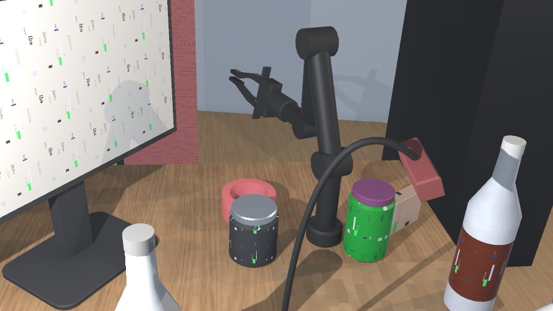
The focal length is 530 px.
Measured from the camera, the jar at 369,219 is 89.8 centimeters away.
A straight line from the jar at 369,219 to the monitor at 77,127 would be 50.0 centimeters long.
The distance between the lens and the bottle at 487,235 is 76.1 centimeters.
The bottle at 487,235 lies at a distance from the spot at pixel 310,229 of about 32.3 centimeters.
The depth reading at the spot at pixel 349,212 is 92.9 centimeters.
